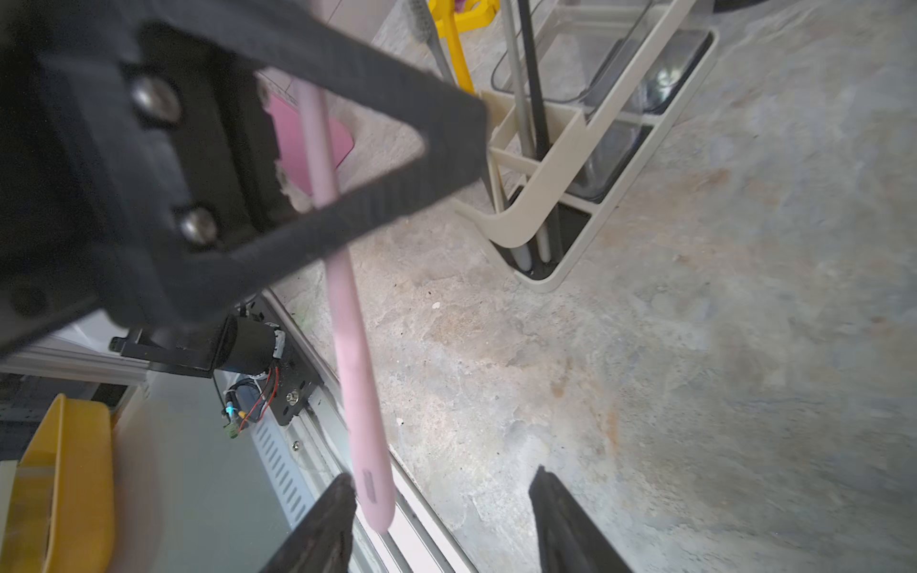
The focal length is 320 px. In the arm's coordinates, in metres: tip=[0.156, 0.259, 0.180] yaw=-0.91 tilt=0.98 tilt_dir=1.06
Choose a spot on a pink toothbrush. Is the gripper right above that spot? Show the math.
Pink toothbrush: pixel (367, 478)
Spot straight below the gripper: (566, 467)
Error right in the image ~ -0.017 m
Error up in the image ~ 0.003 m
Image right, in the arm's axes = (cos(yaw), sin(yaw)) = (cos(-0.91), sin(-0.91)) = (0.614, -0.790)
Image up, in the arm's axes = (-sin(yaw), cos(yaw)) = (0.790, 0.614)
Move = error right * image right + error up * image up = -0.017 * (0.614, -0.790) + 0.003 * (0.790, 0.614) = (-0.008, 0.015) m
Goal = tip + move = (0.156, 0.259) + (-0.008, 0.015) = (0.148, 0.274) m
Distance to move = sqrt((-0.008)**2 + 0.015**2) = 0.017 m
Lined up (within 0.02 m)? 0.017 < 0.02, so yes
